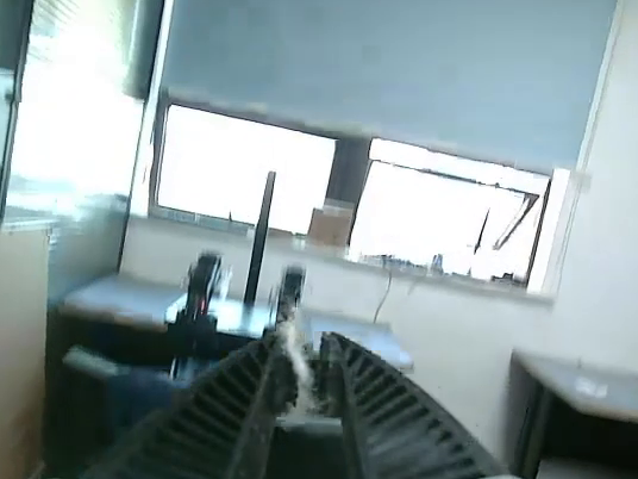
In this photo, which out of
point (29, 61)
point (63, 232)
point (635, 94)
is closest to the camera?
point (29, 61)

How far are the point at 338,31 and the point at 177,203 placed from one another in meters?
0.864

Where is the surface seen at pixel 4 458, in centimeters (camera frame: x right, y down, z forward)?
(-80.8, 56.1, 138.9)

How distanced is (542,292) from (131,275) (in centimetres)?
155.2

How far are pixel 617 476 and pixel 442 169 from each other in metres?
1.284

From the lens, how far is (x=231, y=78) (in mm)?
1966

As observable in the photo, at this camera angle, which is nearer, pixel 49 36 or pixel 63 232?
pixel 49 36

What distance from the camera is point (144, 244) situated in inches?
79.97

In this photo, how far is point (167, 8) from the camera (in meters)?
1.940

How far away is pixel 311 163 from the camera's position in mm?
2034

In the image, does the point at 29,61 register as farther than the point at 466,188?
No

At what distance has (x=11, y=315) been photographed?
1344mm

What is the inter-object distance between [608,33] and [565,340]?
112.3 cm

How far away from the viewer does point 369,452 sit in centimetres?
9.0

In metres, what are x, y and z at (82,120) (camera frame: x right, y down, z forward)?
(-0.659, -0.330, 1.539)

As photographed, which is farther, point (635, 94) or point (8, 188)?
point (635, 94)

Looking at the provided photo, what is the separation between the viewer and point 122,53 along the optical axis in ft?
5.623

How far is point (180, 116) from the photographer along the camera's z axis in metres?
2.027

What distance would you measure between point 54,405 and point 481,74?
5.837ft

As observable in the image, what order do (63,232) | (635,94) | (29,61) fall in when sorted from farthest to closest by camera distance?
1. (635,94)
2. (63,232)
3. (29,61)

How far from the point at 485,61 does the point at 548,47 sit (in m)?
0.229

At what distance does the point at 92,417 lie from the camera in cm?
65.9

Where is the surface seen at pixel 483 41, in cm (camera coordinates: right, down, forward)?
(58.8, -70.6, 192.7)
